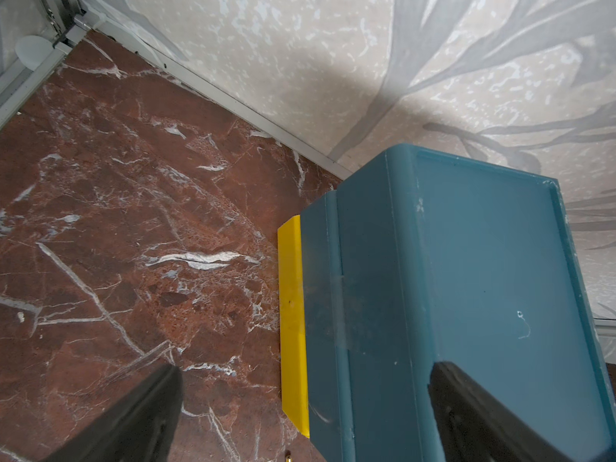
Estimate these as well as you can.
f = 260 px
Question: Camera-to-pixel [513, 361] range? I need it in cm. Digits only.
Answer: 16.2

Question: Can you tell how far the yellow bottom drawer at [292, 320] is from the camera? I need it in cm. Digits only.
Answer: 27.3

Question: Please determine whether pixel [559, 235] is closer to the camera than pixel [432, 266].
Answer: no

Question: How much distance separates the camera from pixel [85, 377]? I need it in cm. Digits only.
Answer: 24.1

Question: Is it pixel [501, 338] or pixel [451, 444] that's farther from the camera?
Answer: pixel [501, 338]

